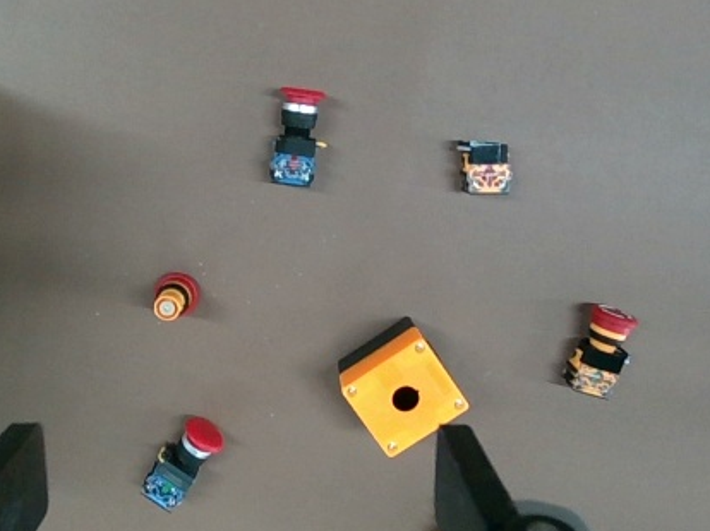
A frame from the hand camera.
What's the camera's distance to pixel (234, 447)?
about 60.5 centimeters

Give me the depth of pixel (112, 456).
about 59.7 centimeters

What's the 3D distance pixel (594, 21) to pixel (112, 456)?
about 56.4 centimeters

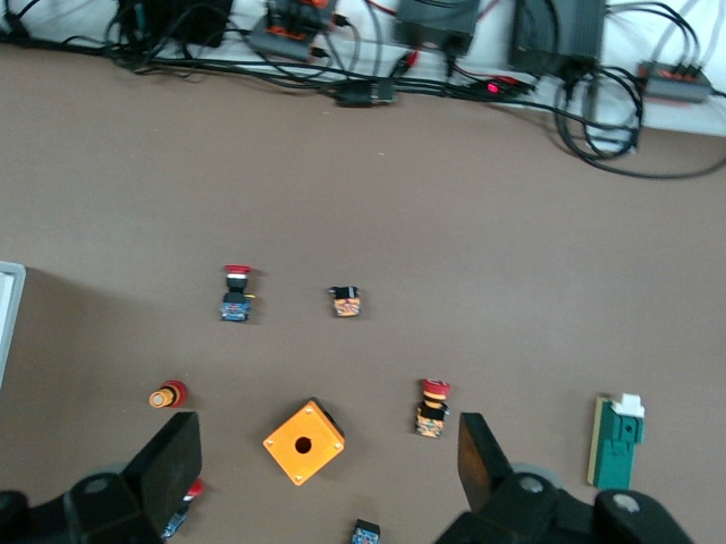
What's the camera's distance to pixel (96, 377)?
about 62.6 centimeters

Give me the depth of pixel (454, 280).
about 64.5 centimeters

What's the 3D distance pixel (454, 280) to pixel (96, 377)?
about 53.5 centimeters

